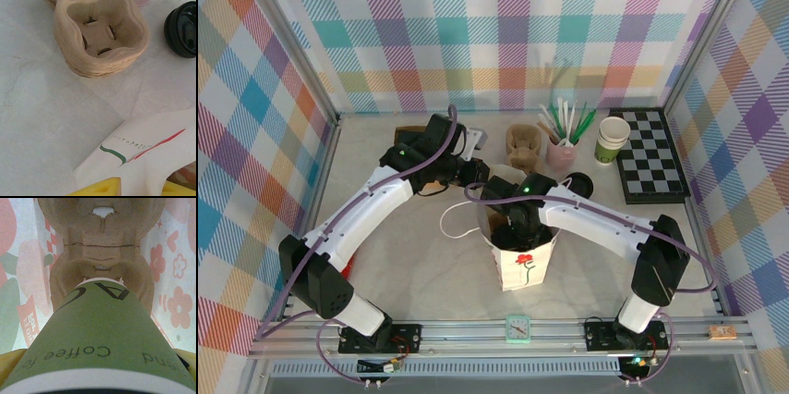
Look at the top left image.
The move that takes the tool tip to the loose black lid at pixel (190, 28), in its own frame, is 4.1 inches to the right, 0.8 inches up and 13.3 inches forward.
